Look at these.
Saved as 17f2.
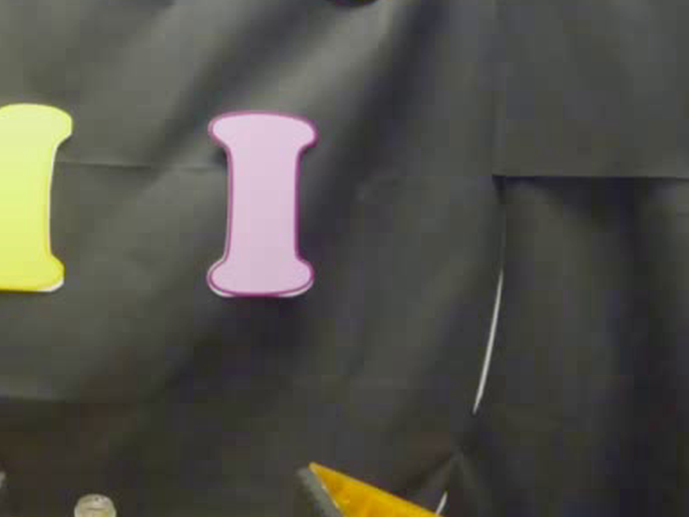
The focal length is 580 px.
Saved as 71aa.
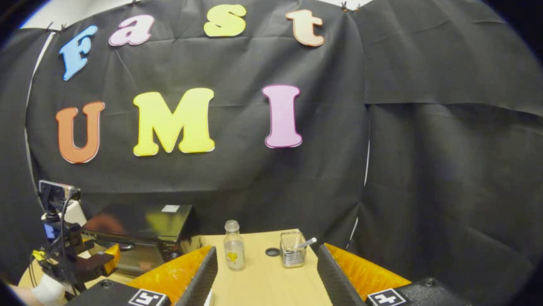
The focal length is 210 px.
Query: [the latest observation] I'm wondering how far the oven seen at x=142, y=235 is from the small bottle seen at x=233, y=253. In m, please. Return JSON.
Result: {"estimate_m": 0.263}
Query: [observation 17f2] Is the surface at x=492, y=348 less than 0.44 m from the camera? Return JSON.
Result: {"estimate": false}
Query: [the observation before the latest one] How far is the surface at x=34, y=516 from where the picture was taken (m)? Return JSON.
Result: {"estimate_m": 0.708}
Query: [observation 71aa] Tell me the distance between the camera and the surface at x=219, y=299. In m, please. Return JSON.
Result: {"estimate_m": 0.385}
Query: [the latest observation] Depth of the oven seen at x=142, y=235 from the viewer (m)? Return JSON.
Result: {"estimate_m": 0.399}
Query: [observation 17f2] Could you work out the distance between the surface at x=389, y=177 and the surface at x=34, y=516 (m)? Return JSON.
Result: {"estimate_m": 0.842}
